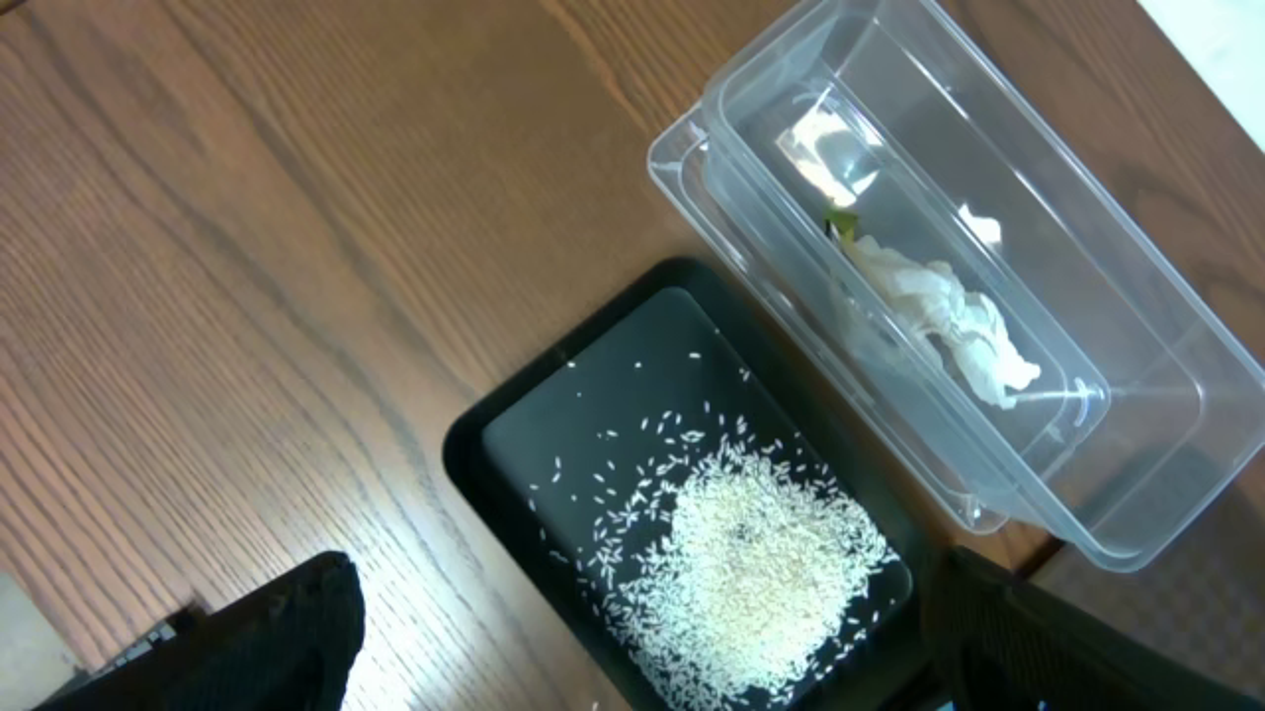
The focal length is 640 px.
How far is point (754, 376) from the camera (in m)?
0.404
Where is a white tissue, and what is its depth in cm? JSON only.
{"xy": [933, 305], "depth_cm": 35.7}
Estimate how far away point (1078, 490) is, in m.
0.415
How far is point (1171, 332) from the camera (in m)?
0.345
